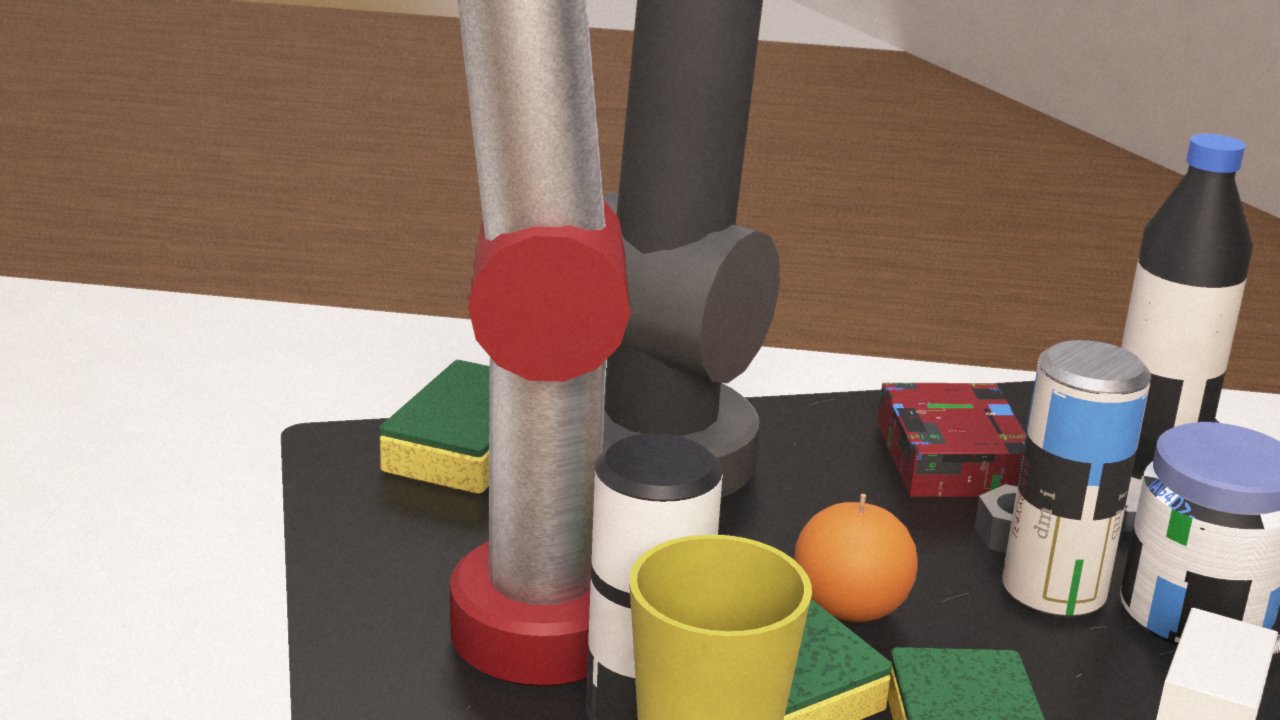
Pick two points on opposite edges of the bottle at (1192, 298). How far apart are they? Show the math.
Real span: about 6.0 cm
Opposite edges: (1133, 286), (1239, 308)
Span in pixels = sqrt((1239 - 1133)^2 + (308 - 286)^2) = 108 px
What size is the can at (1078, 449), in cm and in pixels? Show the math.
Real span: about 14.0 cm
Opposite edges: (1045, 615), (1100, 342)
Span in pixels = sqrt((1100 - 1045)^2 + (615 - 342)^2) = 278 px
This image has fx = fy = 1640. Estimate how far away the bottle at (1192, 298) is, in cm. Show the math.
Depth = focal length * real span / span in pixels = 1640 * 6.0 / 108 = 91.1 cm
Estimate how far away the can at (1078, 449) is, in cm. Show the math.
Depth = focal length * real span / span in pixels = 1640 * 14.0 / 278 = 82.6 cm
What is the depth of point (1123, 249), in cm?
375.7
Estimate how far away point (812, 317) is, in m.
3.327
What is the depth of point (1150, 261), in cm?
94.8
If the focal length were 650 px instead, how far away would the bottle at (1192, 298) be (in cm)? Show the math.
Depth = focal length * real span / span in pixels = 650 * 6.0 / 108 = 36.1 cm
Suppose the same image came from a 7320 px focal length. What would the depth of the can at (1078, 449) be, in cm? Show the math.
Depth = focal length * real span / span in pixels = 7320 * 14.0 / 278 = 368.6 cm
